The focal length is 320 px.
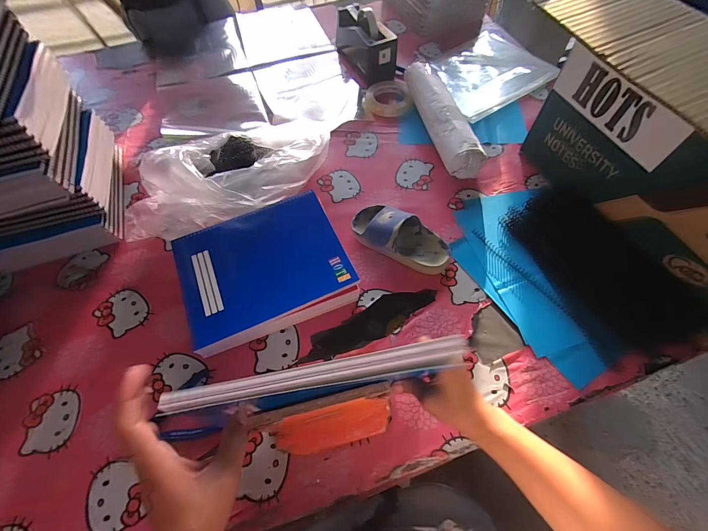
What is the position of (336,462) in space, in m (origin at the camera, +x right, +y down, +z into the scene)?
(-0.023, 0.252, 0.411)

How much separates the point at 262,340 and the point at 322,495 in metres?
0.220

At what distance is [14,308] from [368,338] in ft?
1.982

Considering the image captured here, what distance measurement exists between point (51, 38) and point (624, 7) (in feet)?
6.032

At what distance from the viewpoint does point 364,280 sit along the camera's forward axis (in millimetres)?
539

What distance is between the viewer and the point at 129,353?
1.630 ft

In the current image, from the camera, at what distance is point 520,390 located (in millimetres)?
444

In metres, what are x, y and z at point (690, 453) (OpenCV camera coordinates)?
(1.216, 0.677, 1.158)

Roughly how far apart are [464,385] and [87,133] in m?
0.730

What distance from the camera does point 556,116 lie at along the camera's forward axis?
556 millimetres

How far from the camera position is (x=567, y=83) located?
1.706 feet

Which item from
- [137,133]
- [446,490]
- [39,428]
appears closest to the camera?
[39,428]

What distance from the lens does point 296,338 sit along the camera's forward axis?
0.492 meters

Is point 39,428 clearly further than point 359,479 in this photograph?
Yes

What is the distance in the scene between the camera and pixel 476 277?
534 mm

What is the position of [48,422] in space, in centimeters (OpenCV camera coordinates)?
(-42.9, 22.0, 44.9)

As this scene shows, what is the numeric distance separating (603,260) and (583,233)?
0.195 feet

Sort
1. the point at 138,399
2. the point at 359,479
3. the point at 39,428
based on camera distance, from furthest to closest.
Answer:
the point at 39,428 → the point at 359,479 → the point at 138,399

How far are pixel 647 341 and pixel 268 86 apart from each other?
3.062 feet

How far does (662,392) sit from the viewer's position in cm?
126.3

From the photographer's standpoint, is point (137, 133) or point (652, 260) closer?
point (652, 260)

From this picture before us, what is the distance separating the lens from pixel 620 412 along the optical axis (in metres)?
1.208

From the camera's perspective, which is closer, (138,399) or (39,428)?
(138,399)
